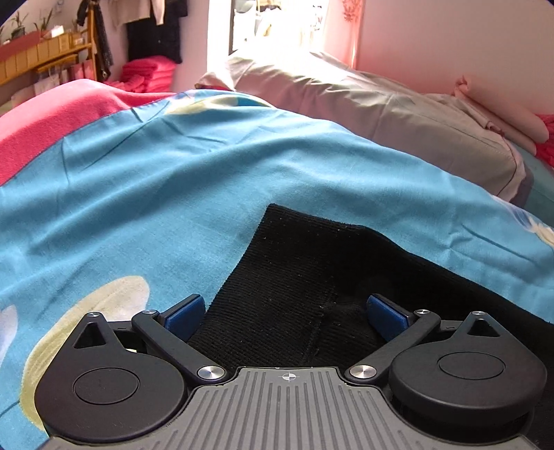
- Looking at this photo, would you say the grey pillow at column 381, row 114 is nearer to the camera than the blue bedsheet at column 173, row 180?
(A) Yes
(B) No
- (B)
- Which of the surface at column 372, row 417 and the surface at column 341, row 83 is at the greater distance from the camera?
(A) the surface at column 341, row 83
(B) the surface at column 372, row 417
- (A)
- From the viewpoint of this shot, is the surface at column 107, row 118 under 4.5 inches away?
(A) No
(B) Yes
- (A)
- the camera and the surface at column 378, row 139 more than 10 inches apart?
(A) No
(B) Yes
- (B)
- Depth-wise, which is further back, the surface at column 367, row 281 or the surface at column 421, row 332?
(A) the surface at column 421, row 332
(B) the surface at column 367, row 281
- (B)
- From where this photo was taken, how far away is the surface at column 325, row 397?
(A) 1.4 inches
(B) 2.1 inches
- (B)
- How far is it from the grey pillow at column 381, row 114 over to the blue bedsheet at column 173, row 180?
(A) 77.6 inches
(B) 24.6 inches
(C) 43.7 inches
- (B)
- Please determine how far apart the surface at column 107, row 118 and the surface at column 367, row 281 are.
(A) 69.4 inches
(B) 152.4 inches
(C) 31.6 inches
(D) 14.4 inches
- (D)
